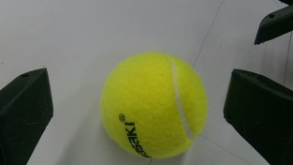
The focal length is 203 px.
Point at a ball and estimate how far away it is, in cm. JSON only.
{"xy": [153, 105], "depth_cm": 10.0}
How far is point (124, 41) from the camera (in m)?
0.196
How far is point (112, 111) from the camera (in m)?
0.109
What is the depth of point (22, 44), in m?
0.171
